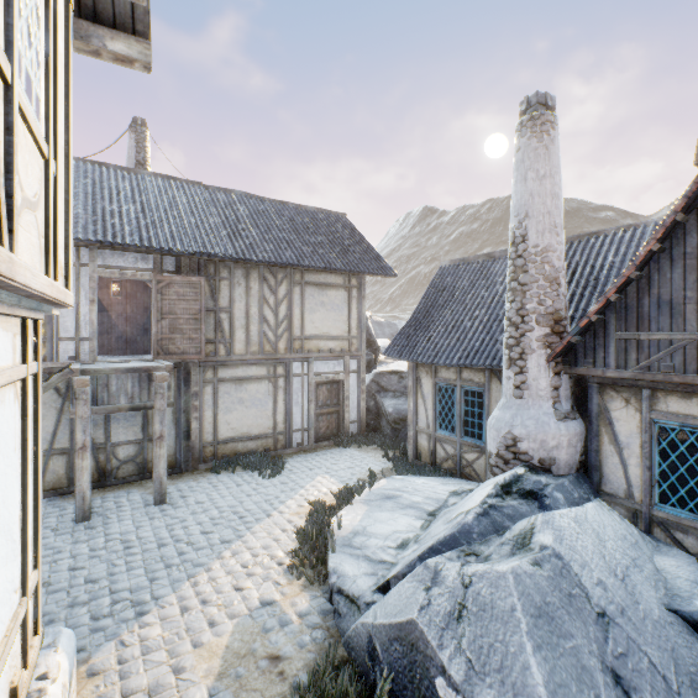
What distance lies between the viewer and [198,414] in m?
11.1

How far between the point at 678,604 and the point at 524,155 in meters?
6.83

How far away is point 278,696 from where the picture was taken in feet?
14.0

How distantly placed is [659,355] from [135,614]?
26.7 feet

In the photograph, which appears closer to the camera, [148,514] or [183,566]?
[183,566]

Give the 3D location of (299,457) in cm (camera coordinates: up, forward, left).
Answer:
(-325, 1215, 148)

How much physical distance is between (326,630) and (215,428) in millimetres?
7240

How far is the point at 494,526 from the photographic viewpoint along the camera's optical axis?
501cm

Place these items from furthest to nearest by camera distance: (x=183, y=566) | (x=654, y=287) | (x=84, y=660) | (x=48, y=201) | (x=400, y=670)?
(x=183, y=566) > (x=654, y=287) > (x=84, y=660) > (x=400, y=670) > (x=48, y=201)

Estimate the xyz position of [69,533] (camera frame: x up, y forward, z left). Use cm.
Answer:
(-344, 776, 524)

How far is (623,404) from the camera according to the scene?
6.19m

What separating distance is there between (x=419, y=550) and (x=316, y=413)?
8.18 m

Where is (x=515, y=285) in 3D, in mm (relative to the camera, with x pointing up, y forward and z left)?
(1163, 7074, -3049)

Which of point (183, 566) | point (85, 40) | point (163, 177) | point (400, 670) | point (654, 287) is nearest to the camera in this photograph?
point (400, 670)

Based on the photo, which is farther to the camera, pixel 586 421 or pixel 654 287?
pixel 586 421

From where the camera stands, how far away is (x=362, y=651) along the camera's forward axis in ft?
14.8

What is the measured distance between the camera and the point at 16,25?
6.61ft

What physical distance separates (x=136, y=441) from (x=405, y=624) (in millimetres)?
8704

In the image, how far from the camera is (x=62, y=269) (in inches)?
142

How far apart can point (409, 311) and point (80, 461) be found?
67.5 m

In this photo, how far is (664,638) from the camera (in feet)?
12.5

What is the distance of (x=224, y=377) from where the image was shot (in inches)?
452
